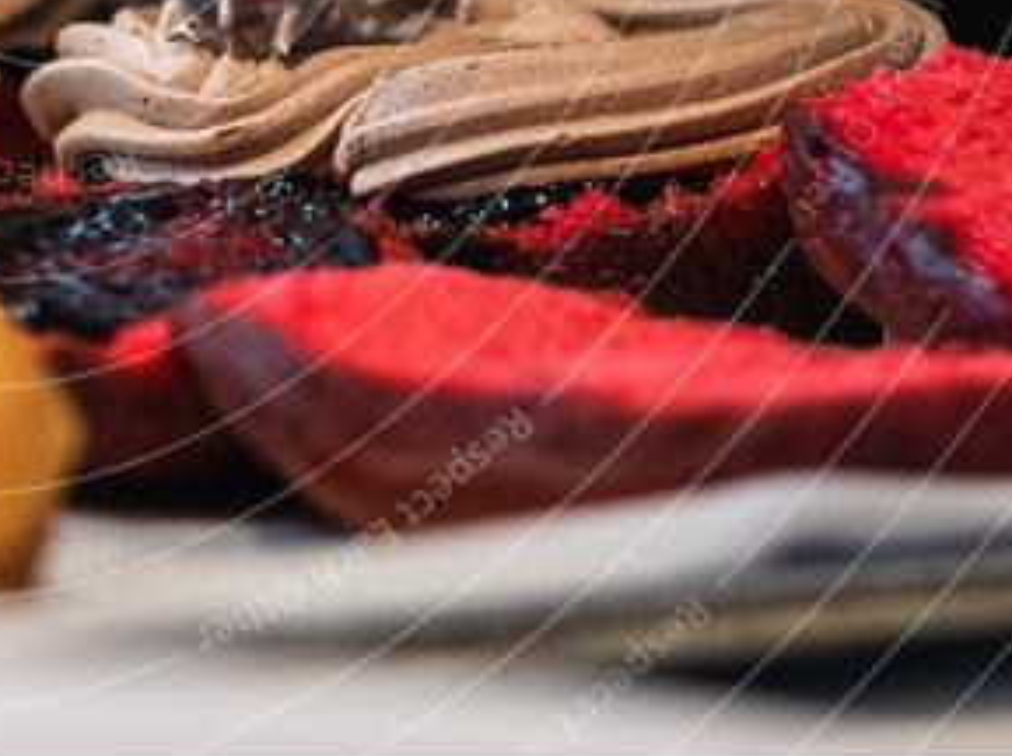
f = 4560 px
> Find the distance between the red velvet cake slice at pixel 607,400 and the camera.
40.5 cm from the camera.
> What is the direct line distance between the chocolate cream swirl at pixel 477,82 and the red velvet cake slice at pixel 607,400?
I get 8.2 cm.
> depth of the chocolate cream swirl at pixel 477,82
Maybe 48.4 cm.
